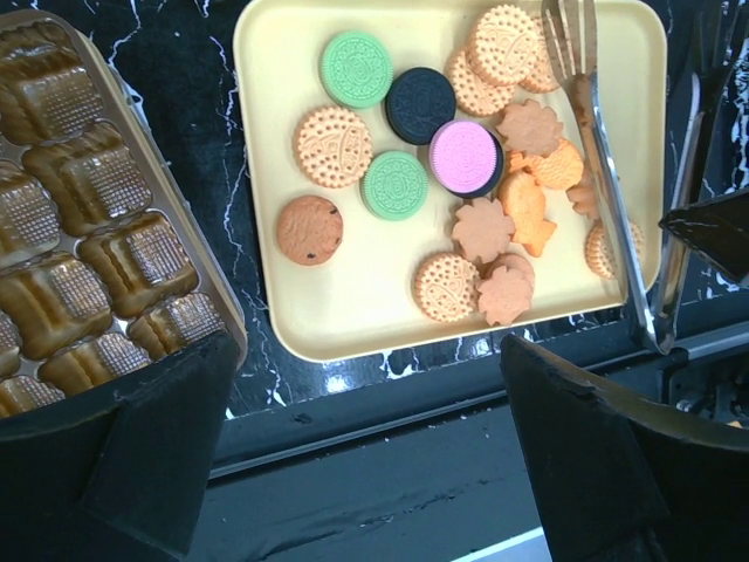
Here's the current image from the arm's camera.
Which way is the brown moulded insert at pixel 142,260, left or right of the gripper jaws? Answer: left
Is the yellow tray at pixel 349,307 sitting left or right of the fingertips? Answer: left
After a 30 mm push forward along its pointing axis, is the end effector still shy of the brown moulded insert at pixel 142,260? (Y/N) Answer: Y
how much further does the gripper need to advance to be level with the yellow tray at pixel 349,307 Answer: 10.3 cm
